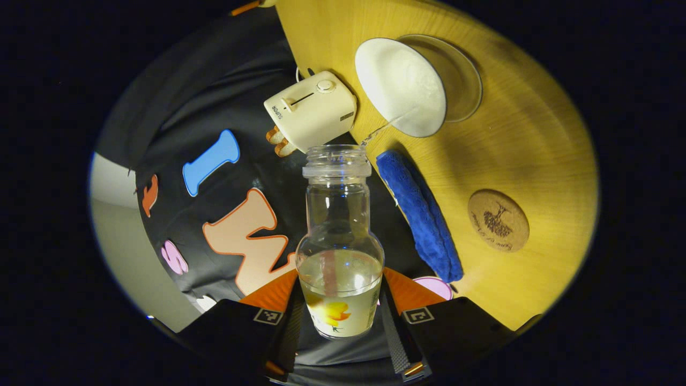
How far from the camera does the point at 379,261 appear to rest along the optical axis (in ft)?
0.333

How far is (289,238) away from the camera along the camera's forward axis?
511 mm

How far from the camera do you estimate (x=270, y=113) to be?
0.283 m

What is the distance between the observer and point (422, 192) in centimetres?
26.9

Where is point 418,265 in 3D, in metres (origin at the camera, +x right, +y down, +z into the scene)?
(0.276, 0.295, 0.556)

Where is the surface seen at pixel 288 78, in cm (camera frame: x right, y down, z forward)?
(-23.4, -55.7, 53.1)

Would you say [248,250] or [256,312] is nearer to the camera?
[256,312]

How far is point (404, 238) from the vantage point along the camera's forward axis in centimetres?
56.6

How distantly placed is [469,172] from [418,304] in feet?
0.506

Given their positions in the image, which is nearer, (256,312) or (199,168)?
(256,312)

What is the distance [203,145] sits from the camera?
1.673 ft

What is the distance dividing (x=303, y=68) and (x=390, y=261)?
34.32 inches

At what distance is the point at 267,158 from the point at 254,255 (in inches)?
14.67

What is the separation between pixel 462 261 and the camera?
0.884ft

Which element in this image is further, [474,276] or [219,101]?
[219,101]

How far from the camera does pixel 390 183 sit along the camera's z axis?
0.308 meters

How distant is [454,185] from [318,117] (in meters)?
0.301

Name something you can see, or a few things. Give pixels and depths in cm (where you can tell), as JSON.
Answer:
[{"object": "round cork coaster", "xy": [498, 220]}, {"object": "clear water bottle", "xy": [338, 241]}, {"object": "white teacup", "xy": [402, 86]}, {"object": "rolled blue towel", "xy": [420, 214], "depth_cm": 27.8}]
